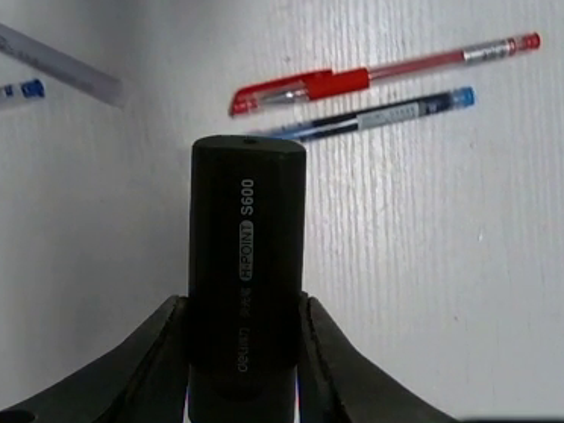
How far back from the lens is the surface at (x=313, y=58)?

28.6 cm

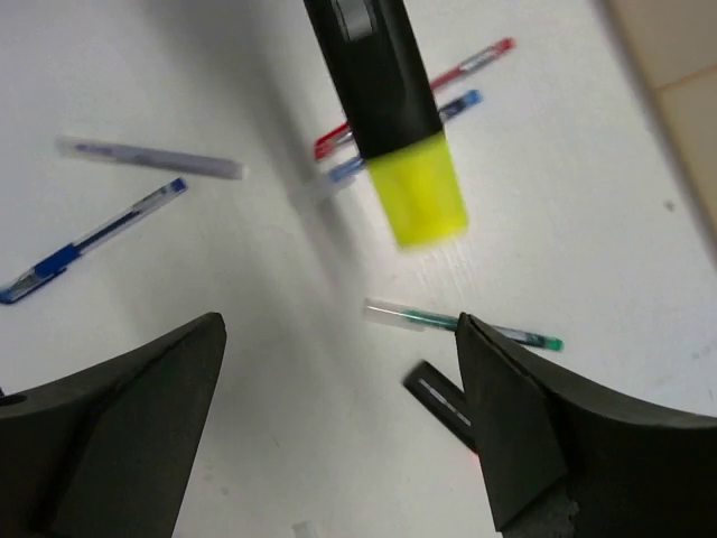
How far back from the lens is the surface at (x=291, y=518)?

32.0 cm

